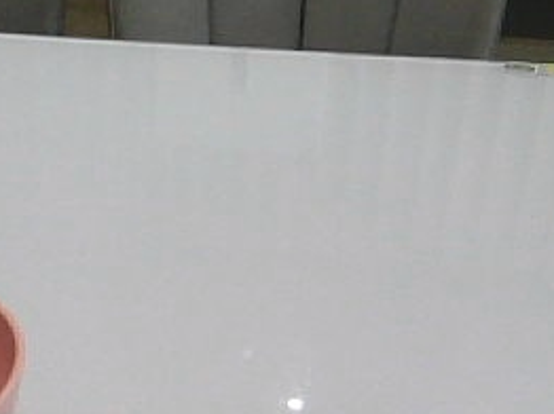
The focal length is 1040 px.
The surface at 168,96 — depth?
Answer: ~78.7 cm
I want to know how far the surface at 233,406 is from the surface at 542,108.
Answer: ~45.5 cm
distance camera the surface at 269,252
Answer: ~56.6 cm
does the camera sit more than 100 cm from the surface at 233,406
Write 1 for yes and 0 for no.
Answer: 0
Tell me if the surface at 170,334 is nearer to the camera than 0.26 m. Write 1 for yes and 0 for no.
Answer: 0
